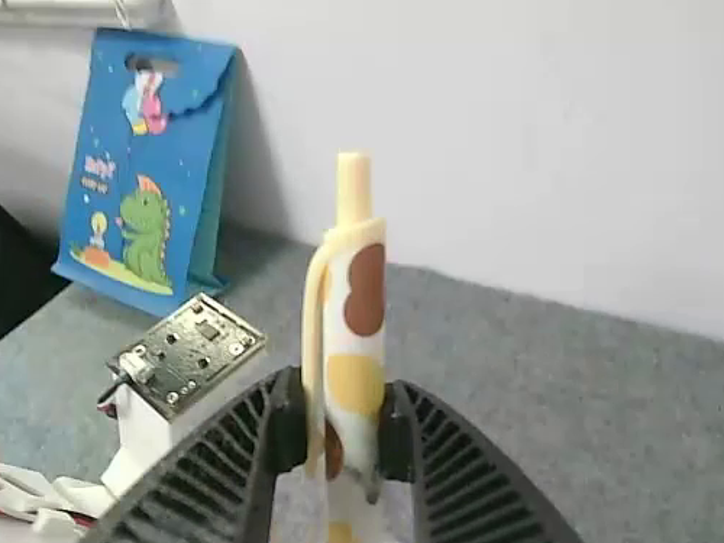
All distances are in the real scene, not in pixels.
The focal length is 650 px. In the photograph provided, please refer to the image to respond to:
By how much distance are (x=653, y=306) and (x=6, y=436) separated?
57.5 cm

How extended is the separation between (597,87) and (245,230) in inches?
17.67

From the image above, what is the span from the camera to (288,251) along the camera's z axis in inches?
28.85

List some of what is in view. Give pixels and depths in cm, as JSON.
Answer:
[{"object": "dinosaur", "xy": [151, 178], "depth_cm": 67.0}]

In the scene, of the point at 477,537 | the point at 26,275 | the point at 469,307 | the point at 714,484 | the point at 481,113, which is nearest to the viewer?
the point at 477,537

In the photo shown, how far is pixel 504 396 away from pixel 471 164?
195 millimetres

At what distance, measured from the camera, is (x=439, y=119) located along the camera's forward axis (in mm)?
542

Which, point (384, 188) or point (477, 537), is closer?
point (477, 537)

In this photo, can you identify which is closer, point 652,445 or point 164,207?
point 652,445

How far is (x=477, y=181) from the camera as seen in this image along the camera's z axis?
1.837 feet

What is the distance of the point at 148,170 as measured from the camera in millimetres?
673

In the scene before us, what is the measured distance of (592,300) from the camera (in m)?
0.571

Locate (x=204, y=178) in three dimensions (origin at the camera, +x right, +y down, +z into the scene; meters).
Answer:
(-0.148, -0.087, 0.628)

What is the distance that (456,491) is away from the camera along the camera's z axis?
98mm

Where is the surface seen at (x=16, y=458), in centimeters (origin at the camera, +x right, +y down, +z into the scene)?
(-29.5, 16.0, 56.9)

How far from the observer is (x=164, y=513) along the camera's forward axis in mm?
89

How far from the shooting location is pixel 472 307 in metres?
0.608

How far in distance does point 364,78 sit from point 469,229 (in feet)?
0.533
